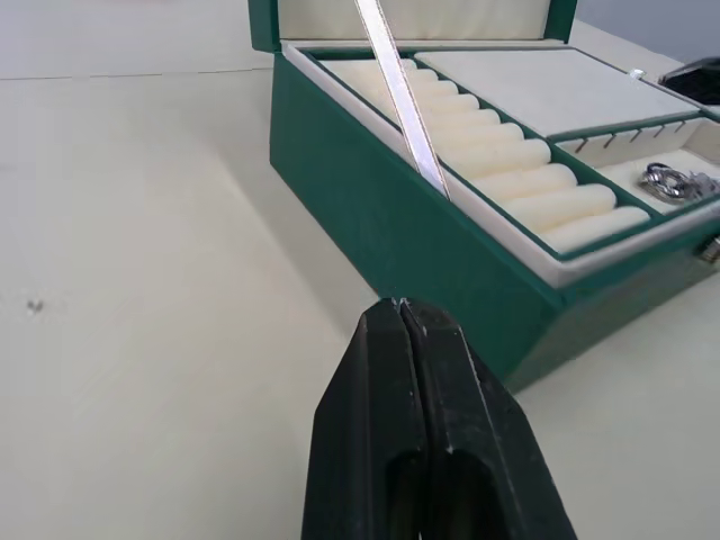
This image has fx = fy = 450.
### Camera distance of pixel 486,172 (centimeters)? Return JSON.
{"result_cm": 15.8}

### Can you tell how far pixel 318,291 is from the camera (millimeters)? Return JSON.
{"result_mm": 177}

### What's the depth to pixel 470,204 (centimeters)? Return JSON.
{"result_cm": 13.6}

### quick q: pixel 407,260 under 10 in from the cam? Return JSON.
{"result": true}

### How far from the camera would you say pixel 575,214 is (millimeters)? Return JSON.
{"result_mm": 149}

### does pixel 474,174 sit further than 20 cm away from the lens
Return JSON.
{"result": false}

